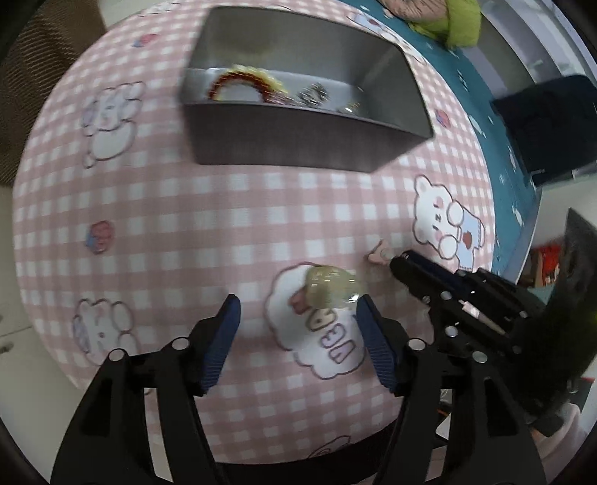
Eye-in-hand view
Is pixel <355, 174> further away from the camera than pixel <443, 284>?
Yes.

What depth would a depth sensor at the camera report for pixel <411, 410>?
Approximately 1.8 inches.

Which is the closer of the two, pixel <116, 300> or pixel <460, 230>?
Pixel <116, 300>.

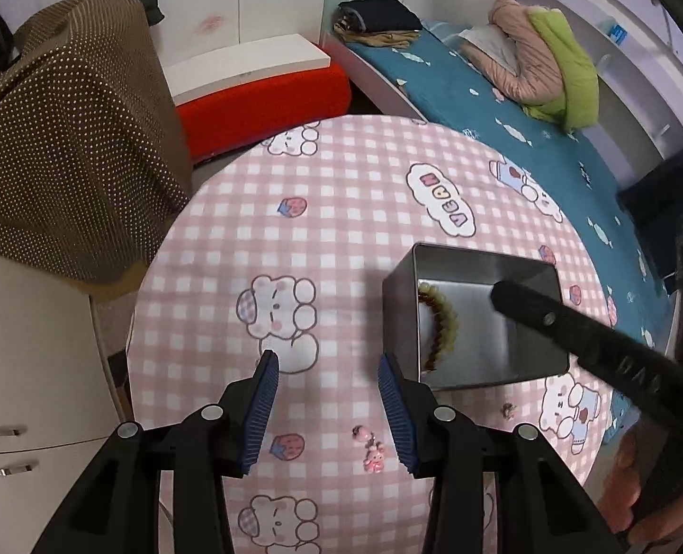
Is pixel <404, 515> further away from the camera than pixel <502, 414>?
No.

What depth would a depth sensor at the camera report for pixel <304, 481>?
Approximately 7.0 inches.

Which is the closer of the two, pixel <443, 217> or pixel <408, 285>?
Pixel <408, 285>.

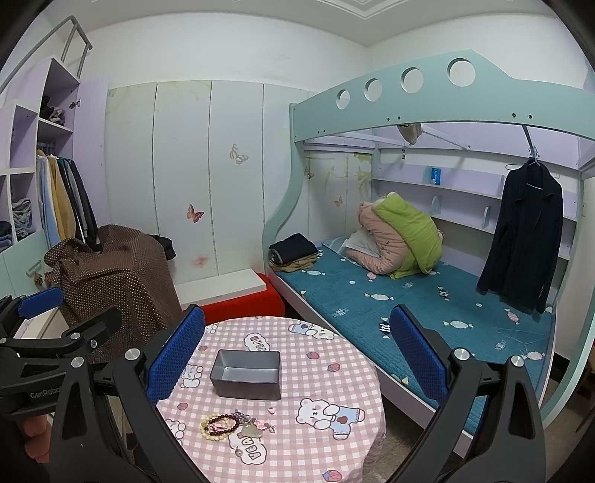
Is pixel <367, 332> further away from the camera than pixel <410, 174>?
No.

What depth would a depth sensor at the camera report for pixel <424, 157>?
Approximately 64.0 inches.

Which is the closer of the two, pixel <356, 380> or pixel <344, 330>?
Pixel <356, 380>.

